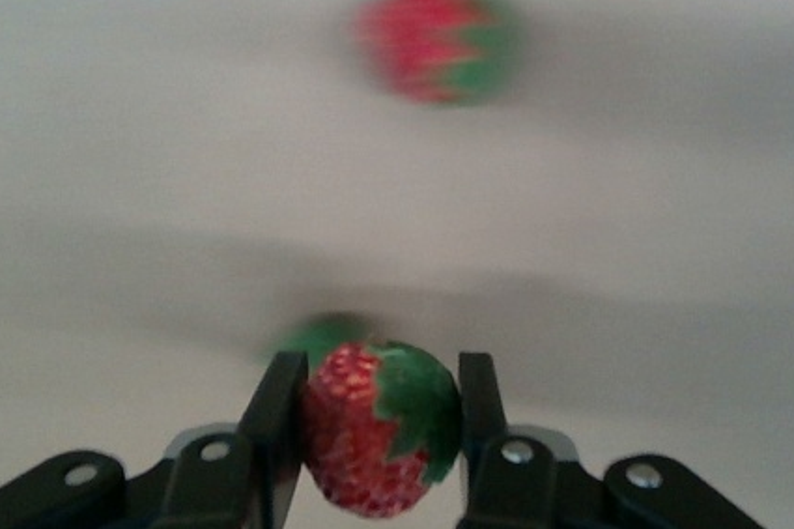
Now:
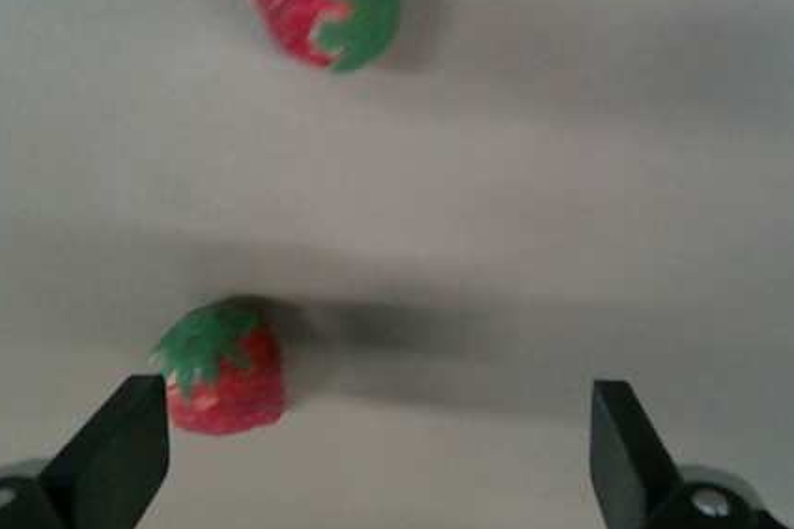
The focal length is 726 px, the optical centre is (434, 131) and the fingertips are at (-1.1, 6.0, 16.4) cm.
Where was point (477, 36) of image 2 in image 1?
[571, 74]
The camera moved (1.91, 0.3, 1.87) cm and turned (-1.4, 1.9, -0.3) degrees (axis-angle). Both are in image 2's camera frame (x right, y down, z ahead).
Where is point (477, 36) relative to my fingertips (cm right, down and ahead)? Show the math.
Same point in image 1: (571, 74)
Lens distortion: small
Corrected for the turn = (571, 74) rotated by (1.4, -1.9, 0.3) degrees = (547, 57)
Parallax in x = 547 - 477 = 70 px
Pixels from centre = 547 - 434 = 113 px
Depth = (focal length * move right - pixels from centre * move ahead) / parallax = (726 * 1.91 - 113 * 1.87) / 70 = (1386.66 - 211.31) / 70 = 1175.35 / 70 = 16.8 cm
Right of the camera = (x - centre x) * depth / focal length = (477 - 434) * 16.8 / 726 = 1.0 cm
Down from the camera = (y - centre y) * depth / focal length = (36 - 131) * 16.8 / 726 = -2.2 cm
From the fingertips = (right, down, depth) - fingertips = (1.0, -2.2, 16.8) - (-1.1, 6.0, 16.4) = (2.1, -8.2, 0.4) cm
Would the fingertips close on that exact spot? no
